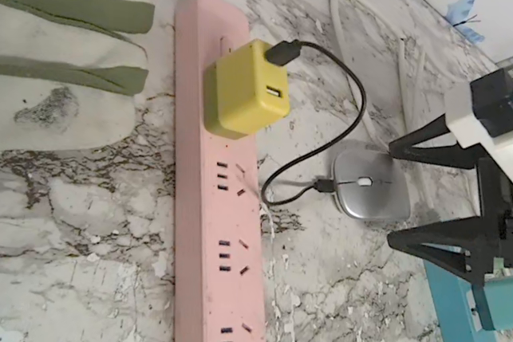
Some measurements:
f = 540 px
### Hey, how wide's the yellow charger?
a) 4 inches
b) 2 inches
b)

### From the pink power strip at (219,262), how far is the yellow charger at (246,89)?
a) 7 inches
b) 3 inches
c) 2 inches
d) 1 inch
b)

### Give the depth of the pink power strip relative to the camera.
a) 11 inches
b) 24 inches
a)

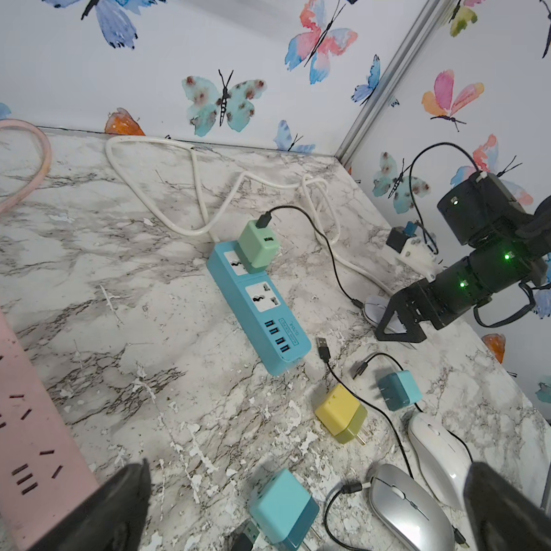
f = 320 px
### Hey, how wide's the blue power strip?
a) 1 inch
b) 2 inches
b)

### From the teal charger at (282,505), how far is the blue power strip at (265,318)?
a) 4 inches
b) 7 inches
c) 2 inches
b)

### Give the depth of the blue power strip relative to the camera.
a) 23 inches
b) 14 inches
b)

